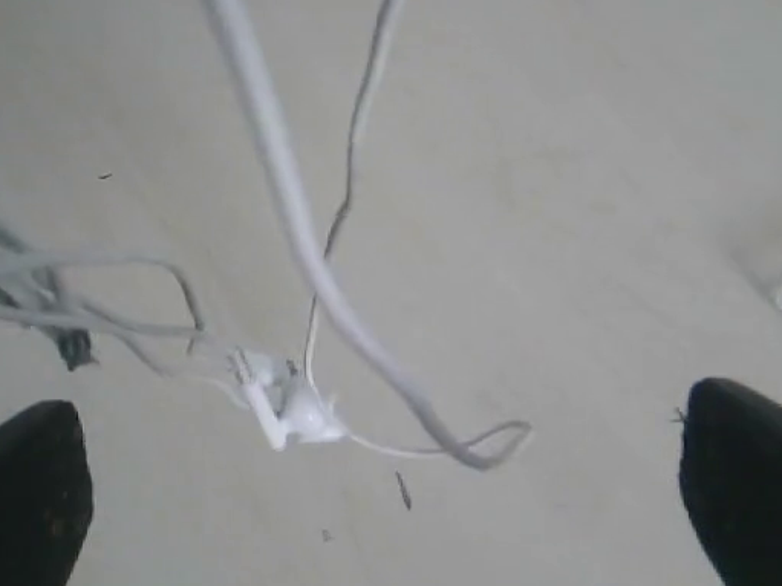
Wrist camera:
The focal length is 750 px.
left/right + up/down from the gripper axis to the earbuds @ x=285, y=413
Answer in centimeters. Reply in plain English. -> To line the gripper up with the earbuds @ x=285, y=413 in its own frame, it should move 3 centimeters to the left and 10 centimeters down.
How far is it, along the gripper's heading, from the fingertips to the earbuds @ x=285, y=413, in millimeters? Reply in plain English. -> The forward distance from the fingertips along the tool axis to the earbuds @ x=285, y=413 is 159 millimeters.
